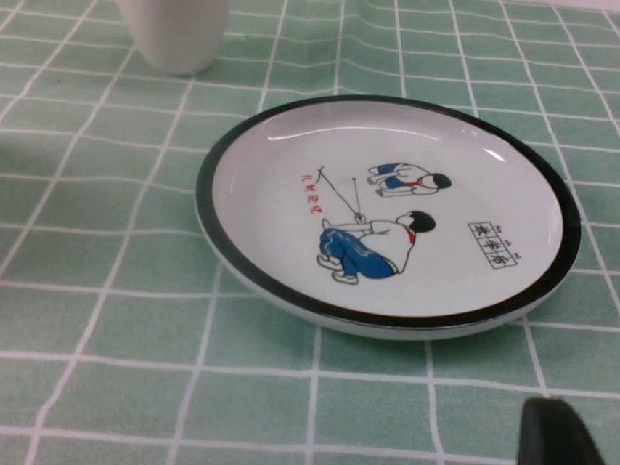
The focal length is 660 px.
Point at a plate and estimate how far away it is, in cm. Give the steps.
Pixel: (390, 219)
Edge pixels: (196, 193), (579, 243)
Span in the image = sqrt((579 - 196)^2 + (243 - 193)^2) = 386 px
Physical span ≈ 19.0 cm
Distance from the camera = focal length * physical span / span in the image = 660 * 19.0 / 386 = 32.5 cm
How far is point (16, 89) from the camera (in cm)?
41.0
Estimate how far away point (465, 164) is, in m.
0.391
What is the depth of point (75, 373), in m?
0.261
